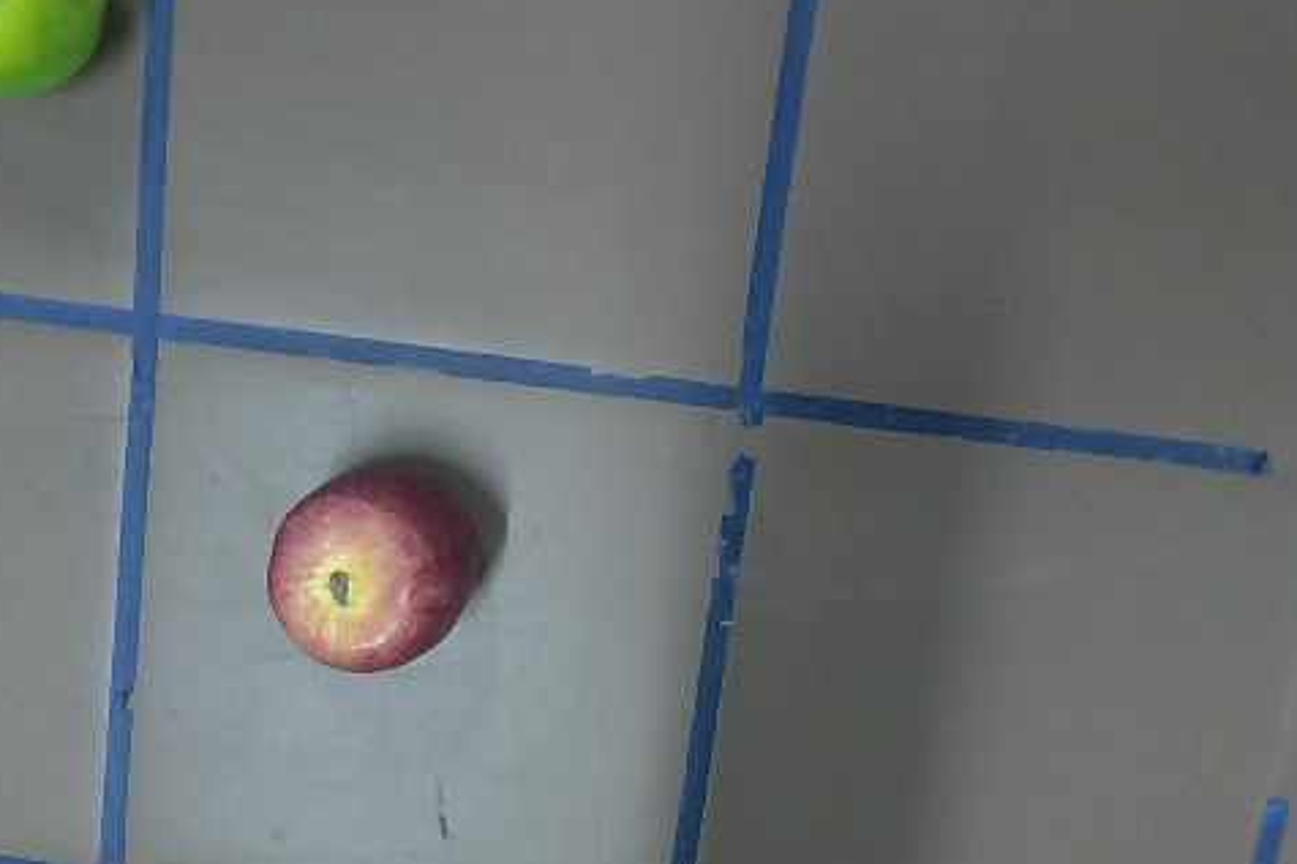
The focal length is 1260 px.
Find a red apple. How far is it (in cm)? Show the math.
Location: (377, 554)
Edges: (297, 643), (449, 490)
Size in pixels = √((449 - 297)² + (643 - 490)²) = 216 px
Actual size ≈ 8.0 cm
Depth = focal length × actual size / size in pixels = 1260 × 8.0 / 216 = 46.7 cm
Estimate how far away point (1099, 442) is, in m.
0.493
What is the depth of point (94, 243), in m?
0.492
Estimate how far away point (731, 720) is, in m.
0.520
